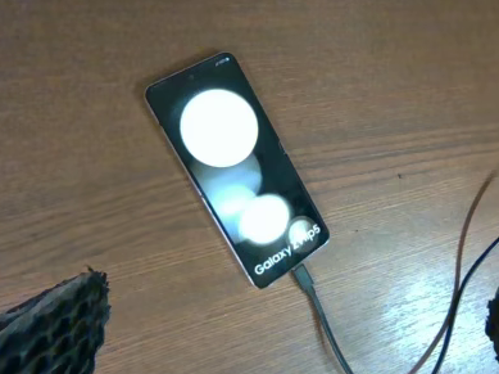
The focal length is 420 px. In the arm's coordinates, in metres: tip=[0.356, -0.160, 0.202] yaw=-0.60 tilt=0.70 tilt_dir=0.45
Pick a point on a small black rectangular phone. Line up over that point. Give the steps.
Small black rectangular phone: pixel (237, 185)
Spot straight below the gripper: (184, 240)
Gap right in the image ≈ 0.035 m
Gap up in the image ≈ 0.040 m
Image right, in the arm's axes = (cos(yaw), sin(yaw)) = (cos(-0.60), sin(-0.60)) = (0.825, -0.565)
Image up, in the arm's axes = (-sin(yaw), cos(yaw)) = (0.565, 0.825)
Move = gap right × image right + gap up × image up = 0.035 × (0.825, -0.565) + 0.040 × (0.565, 0.825) = (0.051, 0.013) m
Target = tip + move = (0.356, -0.160) + (0.051, 0.013) = (0.407, -0.147) m
Distance to move = √(0.051² + 0.013²) = 0.053 m
Lined up already (within 0.02 m)? 0.053 ≥ 0.02, so no
